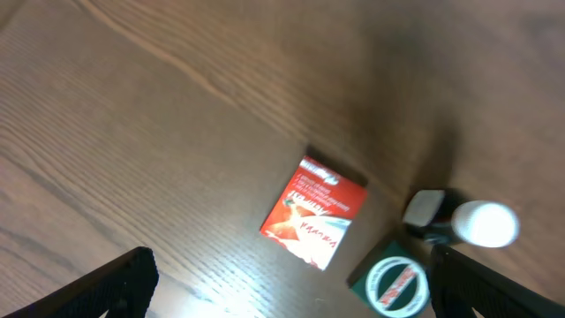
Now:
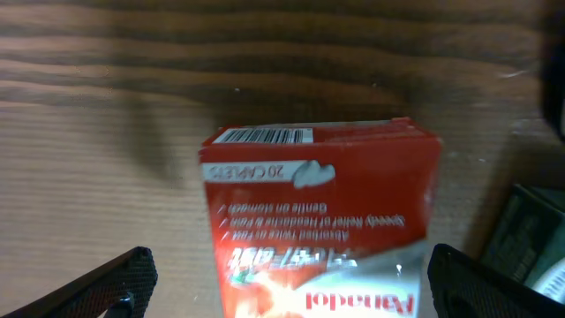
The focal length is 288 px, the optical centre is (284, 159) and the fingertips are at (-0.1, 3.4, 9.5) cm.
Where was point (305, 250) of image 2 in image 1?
[314, 203]
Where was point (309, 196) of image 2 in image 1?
[326, 186]
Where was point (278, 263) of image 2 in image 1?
[302, 203]
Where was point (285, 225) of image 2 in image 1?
[313, 191]
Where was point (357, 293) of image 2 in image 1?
[319, 230]
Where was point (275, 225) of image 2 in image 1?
[311, 189]
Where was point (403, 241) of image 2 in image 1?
[344, 217]
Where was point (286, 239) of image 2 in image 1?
[311, 196]
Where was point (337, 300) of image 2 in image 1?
[312, 229]
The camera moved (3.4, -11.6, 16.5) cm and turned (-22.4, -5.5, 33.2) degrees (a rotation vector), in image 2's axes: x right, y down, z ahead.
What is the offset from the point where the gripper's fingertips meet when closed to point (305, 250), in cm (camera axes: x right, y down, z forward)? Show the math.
In image 1: (314, 203)
Lens distortion: small
Without the rotation = (314, 203) rotated by (22.4, 5.5, -33.2) degrees = (330, 61)
Disparity in y = 61 − 250 = -189 px
Pixels from centre = 61 − 159 = -98 px
Depth = (focal length × move down − pixels from centre × move ahead) / disparity = (288 × (-11.6) − (-98) × 16.5) / (-189) = (-3340.8 − (-1617)) / (-189) = -1723.8 / (-189) = 9.1 cm
Right of the camera = (x − centre x) × depth / focal length = (305 − 284) × 9.1 / 288 = 0.7 cm
Down from the camera = (y − centre y) × depth / focal length = (250 − 159) × 9.1 / 288 = 2.9 cm
From the fingertips = (right, down, depth) − fingertips = (0.7, 2.9, 9.1) − (-0.1, 3.4, 9.5) = (0.8, -0.5, -0.4) cm
Would closing now pinch that exact spot? yes
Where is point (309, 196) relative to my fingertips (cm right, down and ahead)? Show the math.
In image 1: (326, 186)
Lens distortion: small
Without the rotation = (326, 186) rotated by (22.4, 5.5, -33.2) degrees = (332, 38)
Disparity in y = 38 − 196 = -158 px
Pixels from centre = 38 − 159 = -121 px
Depth = (focal length × move down − pixels from centre × move ahead) / disparity = (288 × (-11.6) − (-121) × 16.5) / (-158) = (-3340.8 − (-1996.5)) / (-158) = -1344.3 / (-158) = 8.5 cm
Right of the camera = (x − centre x) × depth / focal length = (309 − 284) × 8.5 / 288 = 0.7 cm
Down from the camera = (y − centre y) × depth / focal length = (196 − 159) × 8.5 / 288 = 1.1 cm
From the fingertips = (right, down, depth) − fingertips = (0.7, 1.1, 8.5) − (-0.1, 3.4, 9.5) = (0.8, -2.3, -1.0) cm
Would closing now pinch that exact spot? no
